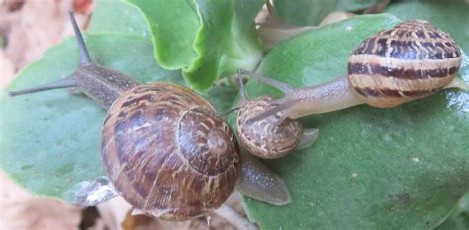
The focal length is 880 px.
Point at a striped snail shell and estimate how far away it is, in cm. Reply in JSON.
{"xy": [169, 152], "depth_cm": 18.3}
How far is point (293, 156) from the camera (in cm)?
19.1
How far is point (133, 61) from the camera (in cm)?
21.6
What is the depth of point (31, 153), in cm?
20.7
